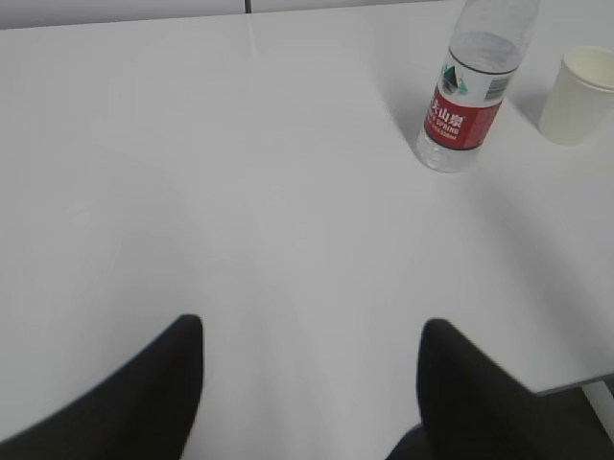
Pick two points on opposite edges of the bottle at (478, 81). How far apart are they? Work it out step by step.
True span ~ 5.8 cm
Edge pixels: (440, 69), (506, 91)
Apparent span = sqrt((506 - 440)**2 + (91 - 69)**2) = 70 px
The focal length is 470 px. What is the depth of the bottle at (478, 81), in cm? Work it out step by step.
Depth = focal length * true span / apparent span = 470 * 5.8 / 70 = 38.9 cm
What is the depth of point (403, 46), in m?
0.625
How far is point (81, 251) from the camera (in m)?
0.393
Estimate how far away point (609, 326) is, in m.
0.369
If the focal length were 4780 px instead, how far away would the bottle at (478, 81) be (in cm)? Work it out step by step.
Depth = focal length * true span / apparent span = 4780 * 5.8 / 70 = 396.1 cm
